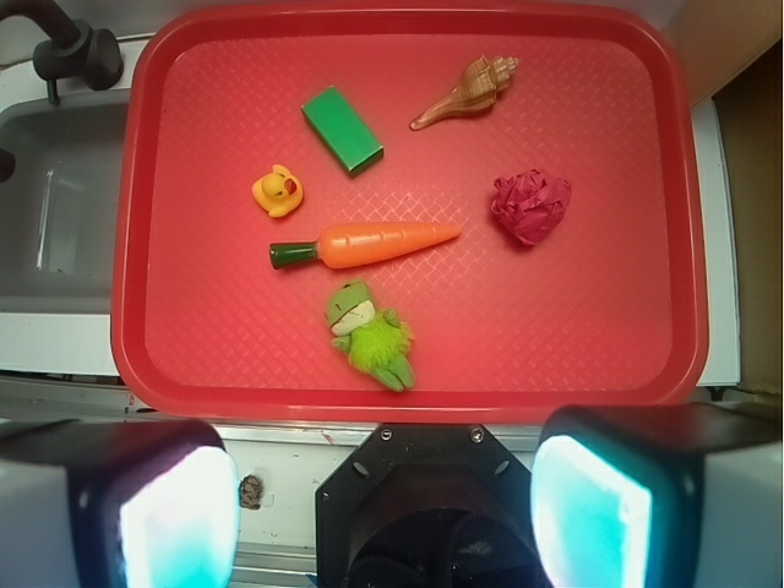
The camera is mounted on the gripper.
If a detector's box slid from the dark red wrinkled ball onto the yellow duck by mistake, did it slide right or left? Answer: left
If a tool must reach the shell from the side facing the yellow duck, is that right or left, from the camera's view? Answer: left
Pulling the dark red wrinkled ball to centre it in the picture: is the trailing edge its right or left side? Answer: right
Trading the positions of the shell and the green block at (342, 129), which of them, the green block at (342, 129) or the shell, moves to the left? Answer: the shell
